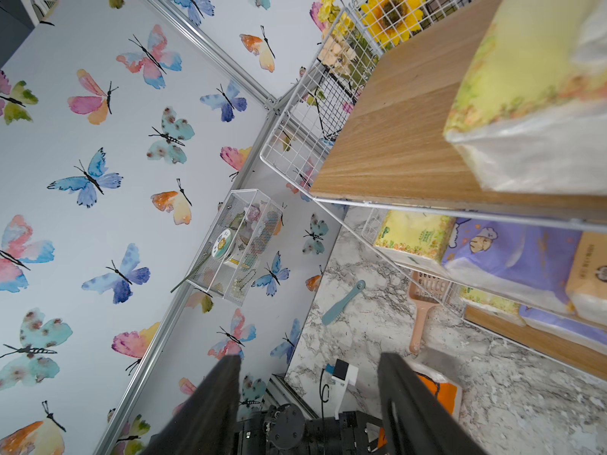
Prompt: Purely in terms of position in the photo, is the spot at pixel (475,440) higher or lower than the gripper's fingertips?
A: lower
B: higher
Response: A

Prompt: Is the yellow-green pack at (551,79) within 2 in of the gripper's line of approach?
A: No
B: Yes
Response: A

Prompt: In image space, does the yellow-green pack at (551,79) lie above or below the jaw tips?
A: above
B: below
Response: A

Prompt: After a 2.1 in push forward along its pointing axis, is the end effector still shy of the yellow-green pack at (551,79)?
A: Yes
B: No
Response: B

